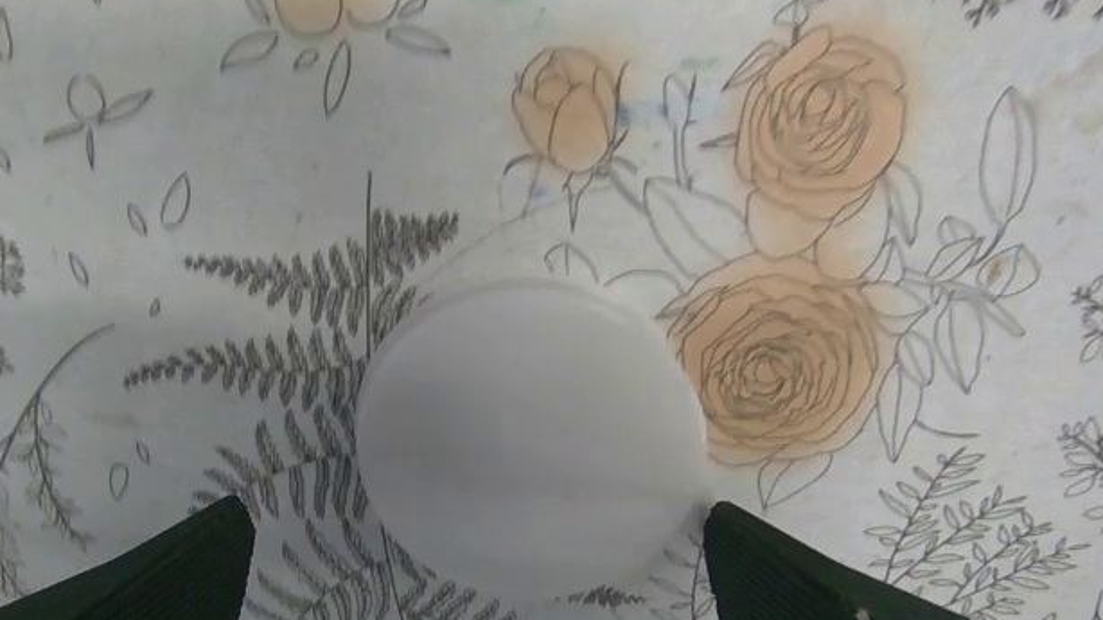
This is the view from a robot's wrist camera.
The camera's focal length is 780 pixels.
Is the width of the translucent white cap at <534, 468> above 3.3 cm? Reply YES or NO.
YES.
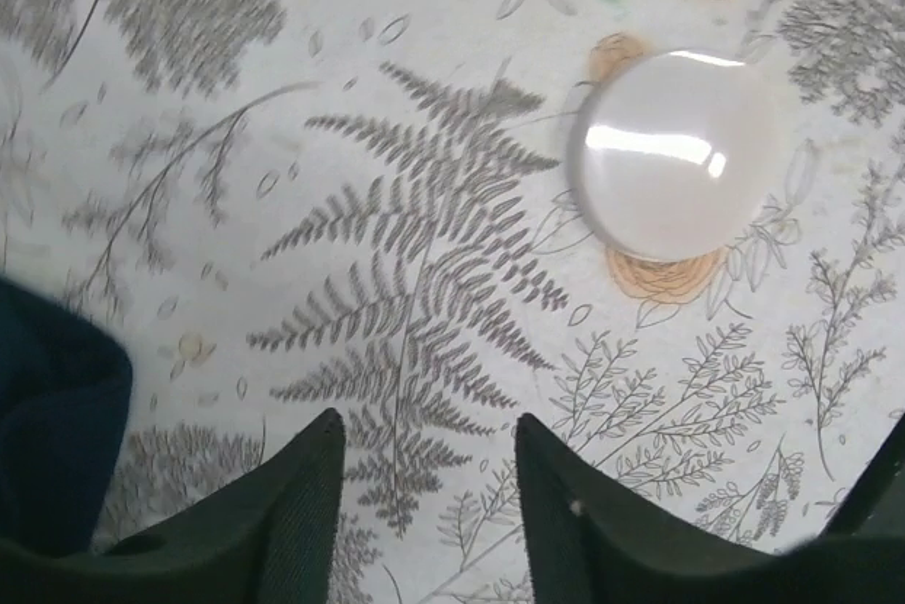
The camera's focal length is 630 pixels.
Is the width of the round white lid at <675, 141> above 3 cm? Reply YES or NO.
YES.
